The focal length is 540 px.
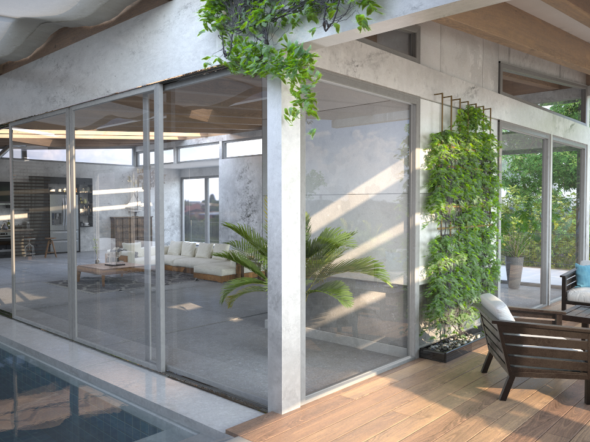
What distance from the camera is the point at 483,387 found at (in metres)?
4.64

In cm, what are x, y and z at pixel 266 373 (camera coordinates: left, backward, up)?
(23, -430, -121)

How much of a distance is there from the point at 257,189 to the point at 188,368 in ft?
6.13

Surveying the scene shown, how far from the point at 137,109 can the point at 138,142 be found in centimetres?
32

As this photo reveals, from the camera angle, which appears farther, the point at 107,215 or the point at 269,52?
the point at 107,215

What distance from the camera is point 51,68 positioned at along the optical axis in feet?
21.6

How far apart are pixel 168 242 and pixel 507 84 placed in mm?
4943

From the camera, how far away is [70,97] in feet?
20.5

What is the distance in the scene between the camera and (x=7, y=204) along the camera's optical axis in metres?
16.5

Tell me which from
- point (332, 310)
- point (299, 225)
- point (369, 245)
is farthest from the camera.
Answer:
point (369, 245)

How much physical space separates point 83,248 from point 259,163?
293 centimetres

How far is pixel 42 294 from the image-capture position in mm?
6936

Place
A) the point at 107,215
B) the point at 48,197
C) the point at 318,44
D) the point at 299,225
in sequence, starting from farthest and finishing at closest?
1. the point at 48,197
2. the point at 107,215
3. the point at 299,225
4. the point at 318,44

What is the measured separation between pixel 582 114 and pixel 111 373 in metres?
8.96

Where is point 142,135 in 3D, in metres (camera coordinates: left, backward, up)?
(1.48, -5.28, 0.83)

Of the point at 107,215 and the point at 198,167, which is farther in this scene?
the point at 107,215

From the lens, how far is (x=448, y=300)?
5525mm

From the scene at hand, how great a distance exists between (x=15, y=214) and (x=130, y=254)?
2.99 meters

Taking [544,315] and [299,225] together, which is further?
[544,315]

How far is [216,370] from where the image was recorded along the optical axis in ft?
15.5

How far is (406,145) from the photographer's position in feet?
17.6

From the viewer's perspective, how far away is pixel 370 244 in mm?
4952

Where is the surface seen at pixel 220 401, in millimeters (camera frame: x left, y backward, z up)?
(601, -4403, -1467)
